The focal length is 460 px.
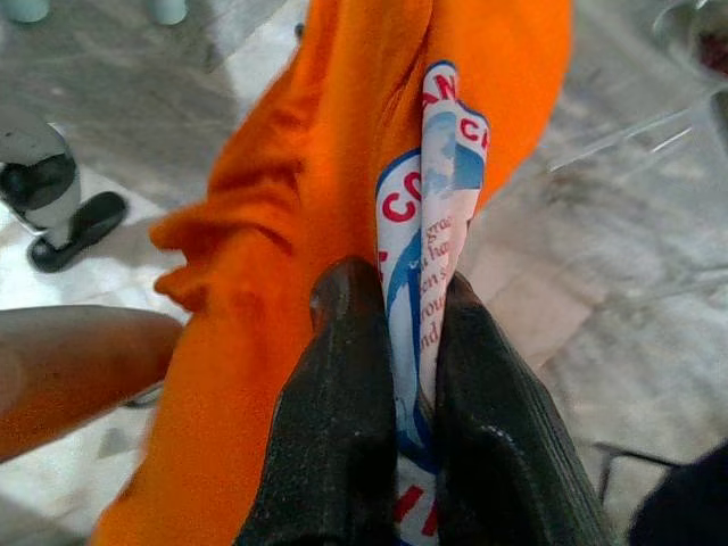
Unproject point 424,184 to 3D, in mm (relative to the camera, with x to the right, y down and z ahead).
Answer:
(9, -13, 70)

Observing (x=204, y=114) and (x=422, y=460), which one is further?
(x=204, y=114)

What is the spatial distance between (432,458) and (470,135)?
1.97 inches

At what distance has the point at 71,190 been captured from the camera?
56.4cm

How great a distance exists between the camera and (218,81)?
989 mm

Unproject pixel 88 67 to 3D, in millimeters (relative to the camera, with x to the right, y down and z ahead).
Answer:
(-549, -403, 924)

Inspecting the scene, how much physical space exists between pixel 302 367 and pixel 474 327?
0.082 feet

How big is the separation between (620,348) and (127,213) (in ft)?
3.894

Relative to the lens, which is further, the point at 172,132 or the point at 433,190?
the point at 172,132

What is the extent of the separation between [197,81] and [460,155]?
3.424 ft

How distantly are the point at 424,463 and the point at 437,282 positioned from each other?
26 mm

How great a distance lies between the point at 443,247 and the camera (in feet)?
0.221

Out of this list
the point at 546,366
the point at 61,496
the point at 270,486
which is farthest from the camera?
the point at 546,366

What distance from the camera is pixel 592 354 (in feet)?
3.758

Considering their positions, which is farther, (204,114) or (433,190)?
(204,114)

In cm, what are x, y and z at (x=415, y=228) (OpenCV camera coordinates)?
(0.8, -0.6, 7.0)

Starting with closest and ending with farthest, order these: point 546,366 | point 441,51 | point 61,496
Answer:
point 441,51
point 61,496
point 546,366

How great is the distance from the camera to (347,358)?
0.062m

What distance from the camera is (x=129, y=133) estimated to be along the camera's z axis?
91.9 cm

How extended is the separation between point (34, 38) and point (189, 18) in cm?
29.6

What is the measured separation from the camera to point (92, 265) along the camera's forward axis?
0.848 m

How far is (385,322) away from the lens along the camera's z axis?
0.226 ft

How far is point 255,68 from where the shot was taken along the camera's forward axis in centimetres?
101.8
